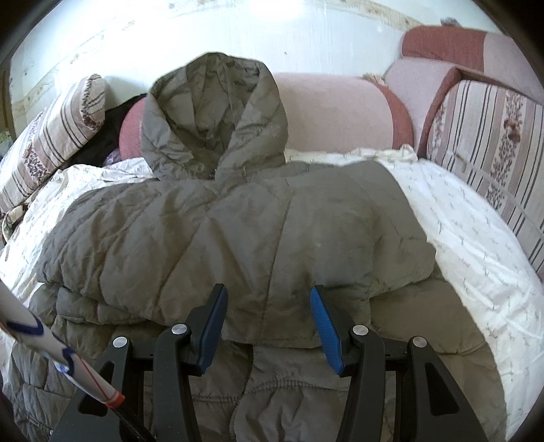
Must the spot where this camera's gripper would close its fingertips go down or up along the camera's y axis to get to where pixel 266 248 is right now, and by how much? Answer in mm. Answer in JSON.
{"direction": "up", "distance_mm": 27}

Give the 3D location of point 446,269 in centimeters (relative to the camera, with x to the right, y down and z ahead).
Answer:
(22.0, 4.3, 18.5)

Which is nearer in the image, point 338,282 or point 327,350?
point 327,350

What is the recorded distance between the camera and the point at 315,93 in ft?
1.308

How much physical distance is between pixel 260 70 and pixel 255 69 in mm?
15

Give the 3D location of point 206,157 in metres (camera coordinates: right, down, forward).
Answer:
(-0.116, -0.145, 0.359)

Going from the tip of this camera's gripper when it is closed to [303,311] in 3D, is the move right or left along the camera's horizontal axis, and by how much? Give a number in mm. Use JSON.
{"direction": "right", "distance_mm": 21}

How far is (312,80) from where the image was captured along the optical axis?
40.8 centimetres

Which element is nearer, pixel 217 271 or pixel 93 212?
pixel 217 271

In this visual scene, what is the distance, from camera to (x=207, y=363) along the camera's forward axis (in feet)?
0.217

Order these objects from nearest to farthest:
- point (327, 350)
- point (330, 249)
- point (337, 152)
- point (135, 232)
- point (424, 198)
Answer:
point (327, 350)
point (330, 249)
point (135, 232)
point (424, 198)
point (337, 152)

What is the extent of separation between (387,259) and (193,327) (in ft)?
0.515

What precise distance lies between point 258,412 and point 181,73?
475mm

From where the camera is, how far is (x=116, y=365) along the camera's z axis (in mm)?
48

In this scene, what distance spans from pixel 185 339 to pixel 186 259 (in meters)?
0.086

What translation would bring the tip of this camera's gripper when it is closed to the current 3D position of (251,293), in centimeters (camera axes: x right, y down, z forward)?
(-1.3, 0.2, 0.4)

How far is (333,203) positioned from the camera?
166mm

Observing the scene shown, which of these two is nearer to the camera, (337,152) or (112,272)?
(112,272)

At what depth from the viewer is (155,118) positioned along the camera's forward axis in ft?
0.957

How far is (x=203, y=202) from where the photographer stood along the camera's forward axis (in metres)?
0.194

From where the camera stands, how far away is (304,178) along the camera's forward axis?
243mm

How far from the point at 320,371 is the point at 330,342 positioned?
0.182ft

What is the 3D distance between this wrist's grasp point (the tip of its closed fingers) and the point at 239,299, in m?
0.021

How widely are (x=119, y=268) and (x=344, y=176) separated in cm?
25.5

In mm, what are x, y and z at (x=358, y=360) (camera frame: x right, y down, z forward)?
(33, 46, 61)

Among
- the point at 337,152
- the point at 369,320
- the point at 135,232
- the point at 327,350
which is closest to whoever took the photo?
the point at 327,350

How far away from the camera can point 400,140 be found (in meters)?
0.438
